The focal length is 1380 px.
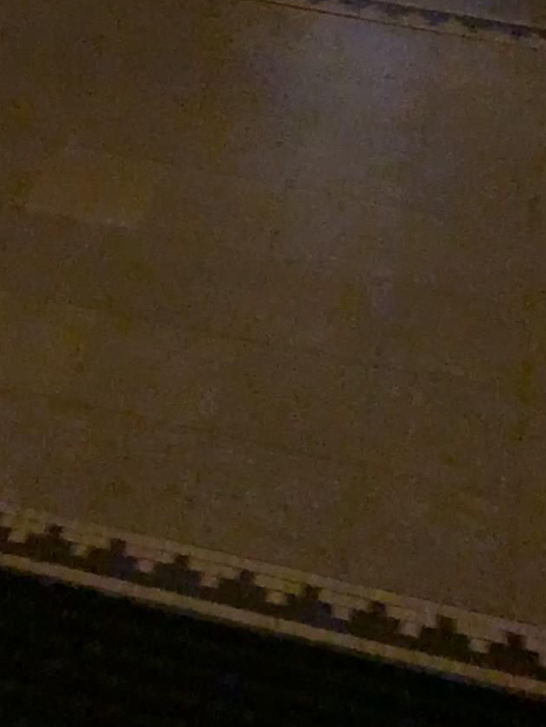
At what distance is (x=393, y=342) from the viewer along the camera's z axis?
79.5 inches

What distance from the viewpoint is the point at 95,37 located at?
2569mm

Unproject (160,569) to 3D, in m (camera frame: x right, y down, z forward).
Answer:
(-0.14, 0.25, 1.65)

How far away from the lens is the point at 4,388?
185 cm

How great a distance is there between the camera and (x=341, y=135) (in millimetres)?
2424

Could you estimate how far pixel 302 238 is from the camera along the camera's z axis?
2186mm

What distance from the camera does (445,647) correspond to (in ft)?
5.31

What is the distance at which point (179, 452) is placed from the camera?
5.91 ft

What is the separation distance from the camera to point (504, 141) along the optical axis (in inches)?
97.2

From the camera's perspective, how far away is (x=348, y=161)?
2.37 meters
